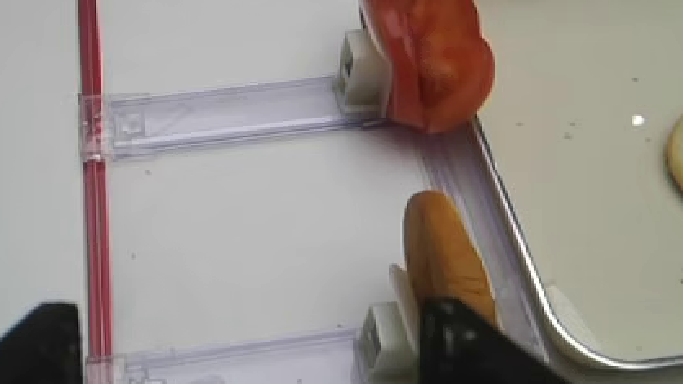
<question>Determine whether the gripper is lined up with the upright bun at (448,267) to a tolerance of 4 centimetres.</question>
<answer>no</answer>
<question>Robot, how far forward along the gripper's pointing direction is the upright bun at (448,267) from your fingertips? Answer in cm. Digits only.</question>
<answer>12.7</answer>
